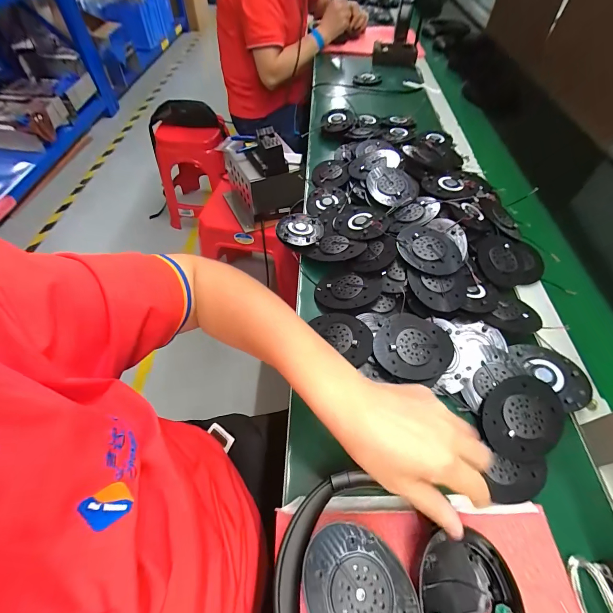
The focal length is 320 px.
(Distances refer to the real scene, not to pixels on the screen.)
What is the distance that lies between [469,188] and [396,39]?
82.1cm

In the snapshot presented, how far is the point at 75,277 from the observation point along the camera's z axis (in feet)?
0.684

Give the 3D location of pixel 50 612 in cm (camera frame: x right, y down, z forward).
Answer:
(-14.0, 16.7, 17.2)

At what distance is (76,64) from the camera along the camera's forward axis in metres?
1.720

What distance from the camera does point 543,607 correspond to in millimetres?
239

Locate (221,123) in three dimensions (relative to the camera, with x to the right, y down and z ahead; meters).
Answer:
(-0.338, -0.723, 1.247)

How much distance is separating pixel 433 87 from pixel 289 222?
680 millimetres

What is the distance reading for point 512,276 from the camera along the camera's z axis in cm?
42.3

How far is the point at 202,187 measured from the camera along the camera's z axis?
1.622 m

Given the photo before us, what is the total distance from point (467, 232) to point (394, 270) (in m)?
0.127

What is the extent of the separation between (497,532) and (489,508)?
0.017m

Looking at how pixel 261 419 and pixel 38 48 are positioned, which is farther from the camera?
pixel 38 48

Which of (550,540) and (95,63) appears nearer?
(550,540)

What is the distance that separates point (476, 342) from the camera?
1.192 ft

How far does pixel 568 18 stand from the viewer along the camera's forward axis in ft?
2.940

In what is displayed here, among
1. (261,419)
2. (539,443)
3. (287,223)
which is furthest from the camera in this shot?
(261,419)

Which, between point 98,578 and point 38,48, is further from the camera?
point 38,48

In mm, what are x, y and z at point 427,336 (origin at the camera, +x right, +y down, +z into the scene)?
(135, 33, 350)

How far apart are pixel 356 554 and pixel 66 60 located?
2.589 m

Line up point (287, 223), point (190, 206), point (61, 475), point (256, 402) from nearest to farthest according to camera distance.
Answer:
point (61, 475), point (287, 223), point (256, 402), point (190, 206)

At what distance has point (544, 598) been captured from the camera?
0.794ft

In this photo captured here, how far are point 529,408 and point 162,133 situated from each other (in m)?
1.375

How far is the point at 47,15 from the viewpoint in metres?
1.730
